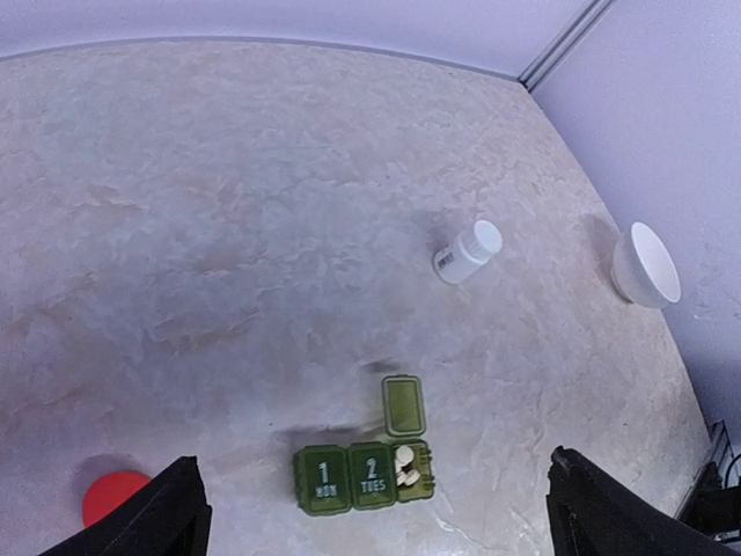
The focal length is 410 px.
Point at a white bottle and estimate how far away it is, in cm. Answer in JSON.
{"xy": [475, 246], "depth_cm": 31.0}
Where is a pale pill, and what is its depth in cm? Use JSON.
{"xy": [405, 454], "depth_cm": 24.1}
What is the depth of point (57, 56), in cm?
28.1
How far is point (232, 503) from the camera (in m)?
0.204
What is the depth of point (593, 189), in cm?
58.1
